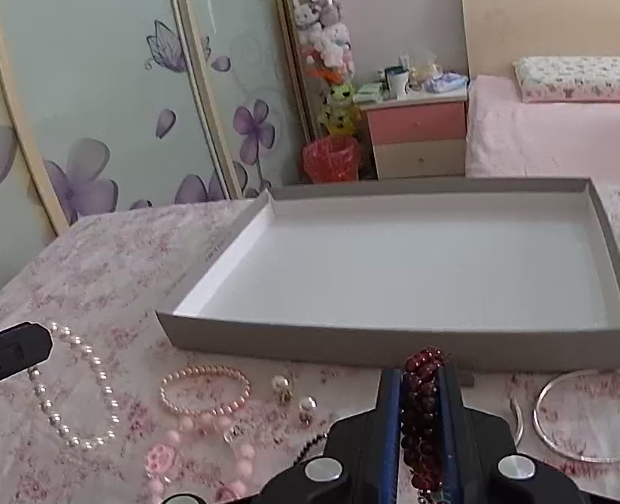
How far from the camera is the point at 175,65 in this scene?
1483 mm

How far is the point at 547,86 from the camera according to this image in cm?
151.1

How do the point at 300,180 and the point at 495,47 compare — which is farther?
the point at 300,180

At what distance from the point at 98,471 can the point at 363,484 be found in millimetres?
264

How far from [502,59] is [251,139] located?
119.0 centimetres

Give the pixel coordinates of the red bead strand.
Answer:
(422,414)

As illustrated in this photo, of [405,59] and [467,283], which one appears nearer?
[467,283]

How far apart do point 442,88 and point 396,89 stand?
0.201 metres

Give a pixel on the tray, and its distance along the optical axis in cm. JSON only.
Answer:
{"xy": [610, 257], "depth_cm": 27.4}

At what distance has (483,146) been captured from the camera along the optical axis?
1.328 meters

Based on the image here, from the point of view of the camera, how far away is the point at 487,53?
6.205ft

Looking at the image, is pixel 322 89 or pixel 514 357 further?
pixel 322 89

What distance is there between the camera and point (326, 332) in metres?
0.275

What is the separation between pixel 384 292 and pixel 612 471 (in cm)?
20.8

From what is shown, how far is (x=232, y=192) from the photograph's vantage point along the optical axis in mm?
1798

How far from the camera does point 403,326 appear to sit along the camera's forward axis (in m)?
0.307

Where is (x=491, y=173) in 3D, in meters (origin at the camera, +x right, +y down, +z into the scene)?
(0.476, -0.213, 1.154)

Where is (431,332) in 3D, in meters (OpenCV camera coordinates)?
(0.066, 0.044, 0.245)

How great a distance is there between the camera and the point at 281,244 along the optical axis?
0.447 metres
